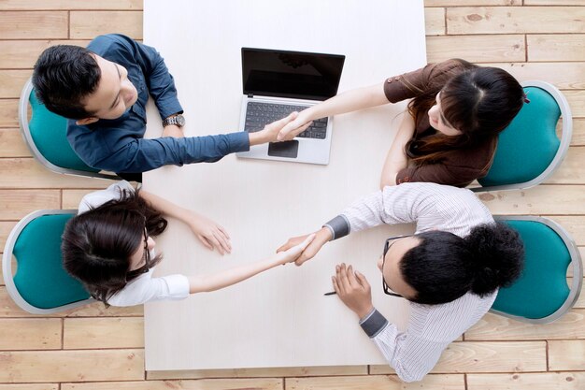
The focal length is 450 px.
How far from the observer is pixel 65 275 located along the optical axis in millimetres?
1383

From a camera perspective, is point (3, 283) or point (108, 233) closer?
point (108, 233)

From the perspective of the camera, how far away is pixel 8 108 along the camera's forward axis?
1990 millimetres

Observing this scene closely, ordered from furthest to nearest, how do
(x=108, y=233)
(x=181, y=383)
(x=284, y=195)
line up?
(x=181, y=383) > (x=284, y=195) > (x=108, y=233)

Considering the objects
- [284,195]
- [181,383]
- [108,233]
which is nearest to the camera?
[108,233]

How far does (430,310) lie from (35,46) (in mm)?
1962

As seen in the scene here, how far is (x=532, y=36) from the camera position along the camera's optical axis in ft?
6.75

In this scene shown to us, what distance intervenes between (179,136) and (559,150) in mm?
1111

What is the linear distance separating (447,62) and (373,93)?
0.22m

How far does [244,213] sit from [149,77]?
0.49 m

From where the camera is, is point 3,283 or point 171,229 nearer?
point 171,229

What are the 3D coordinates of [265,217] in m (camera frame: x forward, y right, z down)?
(1.36, -0.08, 0.07)

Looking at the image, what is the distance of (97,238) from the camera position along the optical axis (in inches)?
44.6

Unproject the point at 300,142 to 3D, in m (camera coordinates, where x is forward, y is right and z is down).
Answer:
(1.38, 0.02, -0.16)

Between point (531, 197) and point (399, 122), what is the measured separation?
3.17ft

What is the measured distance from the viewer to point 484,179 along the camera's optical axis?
1.47 m

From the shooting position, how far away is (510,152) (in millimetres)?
1389

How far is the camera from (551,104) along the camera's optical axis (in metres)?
1.31

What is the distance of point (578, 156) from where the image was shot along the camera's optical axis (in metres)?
2.01

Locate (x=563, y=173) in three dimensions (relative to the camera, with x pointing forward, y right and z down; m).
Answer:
(2.01, 1.21, -0.10)

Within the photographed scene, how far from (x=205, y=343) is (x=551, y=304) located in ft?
3.35

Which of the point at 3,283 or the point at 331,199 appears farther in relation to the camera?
the point at 3,283

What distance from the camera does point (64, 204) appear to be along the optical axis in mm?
1964
